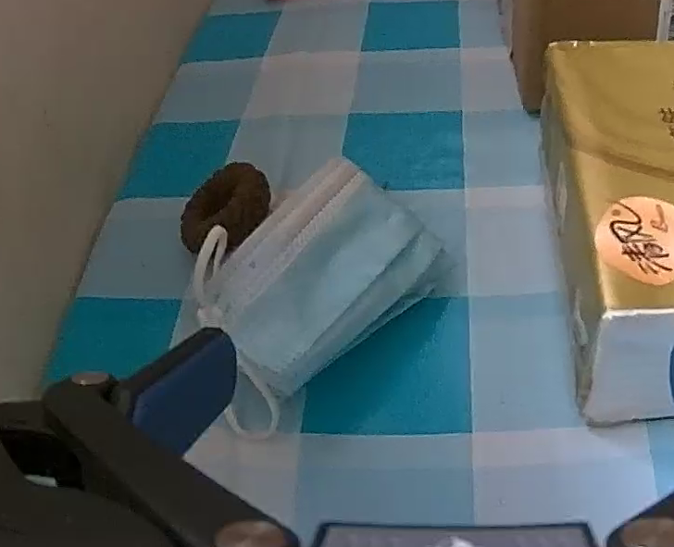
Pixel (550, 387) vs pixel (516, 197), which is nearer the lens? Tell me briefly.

Looks like pixel (550, 387).

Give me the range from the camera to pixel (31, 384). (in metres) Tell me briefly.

Depth: 0.253 meters.

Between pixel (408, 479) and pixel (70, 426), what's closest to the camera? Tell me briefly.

I'd say pixel (70, 426).

